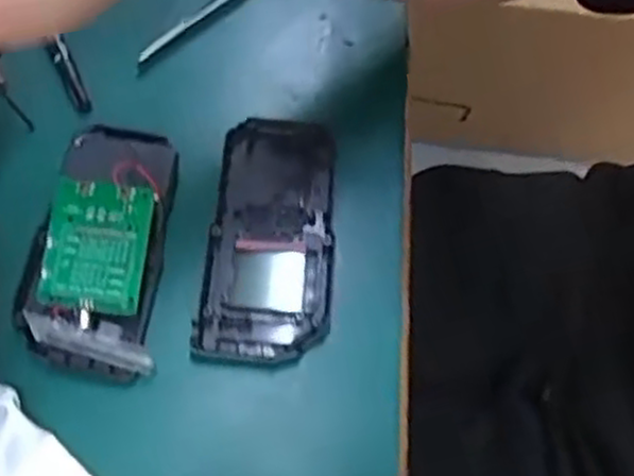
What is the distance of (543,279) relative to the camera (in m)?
0.529

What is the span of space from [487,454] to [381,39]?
259 millimetres

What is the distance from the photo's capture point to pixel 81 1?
9.26 inches

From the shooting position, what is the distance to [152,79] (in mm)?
415

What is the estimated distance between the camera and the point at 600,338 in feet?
1.675

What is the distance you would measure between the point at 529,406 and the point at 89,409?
28.6 centimetres

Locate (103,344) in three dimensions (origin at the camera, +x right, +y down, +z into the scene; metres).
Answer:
(-0.091, 0.045, 0.337)

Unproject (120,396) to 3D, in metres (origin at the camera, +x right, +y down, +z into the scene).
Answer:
(-0.088, 0.071, 0.355)

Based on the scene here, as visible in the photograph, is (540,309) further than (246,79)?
Yes

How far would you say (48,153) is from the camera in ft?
1.279

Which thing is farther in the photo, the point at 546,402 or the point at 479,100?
the point at 479,100

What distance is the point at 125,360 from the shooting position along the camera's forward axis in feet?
1.104

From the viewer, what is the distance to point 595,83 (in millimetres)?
1139

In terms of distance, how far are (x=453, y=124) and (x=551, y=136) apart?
143 millimetres

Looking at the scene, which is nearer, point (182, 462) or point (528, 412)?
point (182, 462)

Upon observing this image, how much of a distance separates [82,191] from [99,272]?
3.7 centimetres

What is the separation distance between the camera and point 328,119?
438 mm

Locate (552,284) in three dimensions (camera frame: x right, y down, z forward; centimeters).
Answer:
(15.3, 3.0, 52.7)

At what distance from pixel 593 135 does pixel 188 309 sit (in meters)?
0.925

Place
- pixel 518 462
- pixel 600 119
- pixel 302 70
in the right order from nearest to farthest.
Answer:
pixel 302 70 < pixel 518 462 < pixel 600 119

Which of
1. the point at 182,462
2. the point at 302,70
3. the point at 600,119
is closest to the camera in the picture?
the point at 182,462

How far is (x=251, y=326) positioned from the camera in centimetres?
35.6
